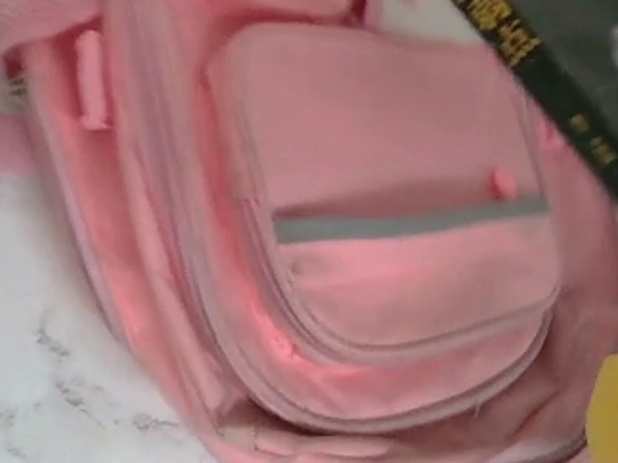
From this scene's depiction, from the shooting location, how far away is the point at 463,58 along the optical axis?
1.357 feet

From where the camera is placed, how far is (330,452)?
28.1 cm

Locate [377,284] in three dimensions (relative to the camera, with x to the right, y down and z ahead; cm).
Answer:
(2.7, 2.1, 30.6)

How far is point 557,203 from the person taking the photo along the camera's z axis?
0.442 m

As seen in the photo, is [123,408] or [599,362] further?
[599,362]

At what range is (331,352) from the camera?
284 mm

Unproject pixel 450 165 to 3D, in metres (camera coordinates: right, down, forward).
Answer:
(0.068, -0.032, 0.365)

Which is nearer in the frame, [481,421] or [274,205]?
[274,205]

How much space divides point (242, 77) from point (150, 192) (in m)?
0.060

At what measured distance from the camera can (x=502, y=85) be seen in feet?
1.417

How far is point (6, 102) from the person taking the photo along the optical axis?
0.293 meters

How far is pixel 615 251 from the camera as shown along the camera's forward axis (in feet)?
1.455

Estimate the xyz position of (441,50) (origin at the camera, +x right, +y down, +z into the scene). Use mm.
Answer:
(70, -97, 398)

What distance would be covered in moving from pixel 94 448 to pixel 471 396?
0.170 metres

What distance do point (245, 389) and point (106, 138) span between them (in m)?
0.105

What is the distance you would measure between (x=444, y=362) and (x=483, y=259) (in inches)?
2.10

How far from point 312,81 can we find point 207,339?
0.385 ft

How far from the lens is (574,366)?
0.411 m

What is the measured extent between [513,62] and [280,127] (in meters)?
0.113

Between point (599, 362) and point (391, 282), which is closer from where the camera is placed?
point (391, 282)

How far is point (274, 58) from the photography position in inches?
11.88
